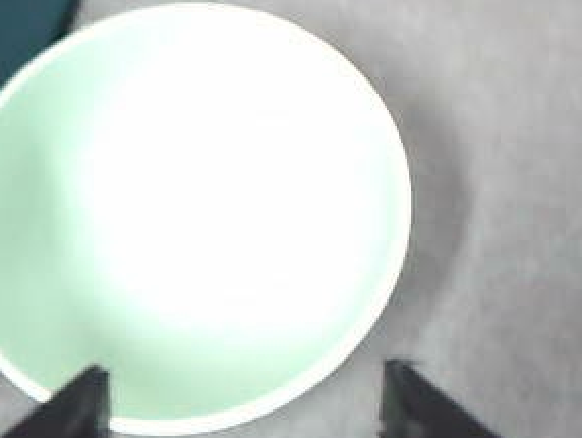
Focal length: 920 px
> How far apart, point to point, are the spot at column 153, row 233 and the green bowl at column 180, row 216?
Around 11mm
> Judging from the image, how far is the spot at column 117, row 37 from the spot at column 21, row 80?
Around 35mm
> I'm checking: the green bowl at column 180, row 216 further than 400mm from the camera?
Nope
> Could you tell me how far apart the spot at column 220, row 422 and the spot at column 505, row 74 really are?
Around 172mm
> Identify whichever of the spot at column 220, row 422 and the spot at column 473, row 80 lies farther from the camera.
The spot at column 473, row 80
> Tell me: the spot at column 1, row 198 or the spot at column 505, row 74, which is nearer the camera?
The spot at column 1, row 198
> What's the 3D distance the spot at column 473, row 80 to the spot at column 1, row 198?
Around 172mm
